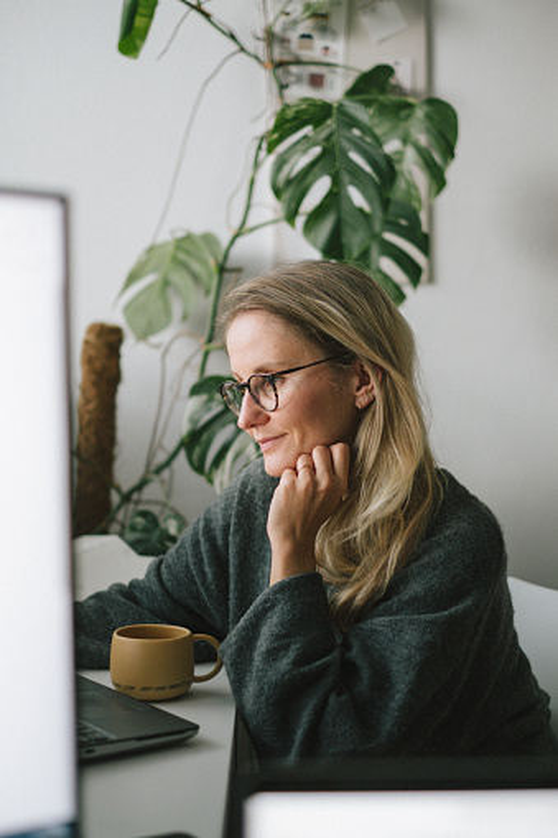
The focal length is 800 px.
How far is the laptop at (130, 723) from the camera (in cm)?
73.2
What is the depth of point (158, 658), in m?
0.868
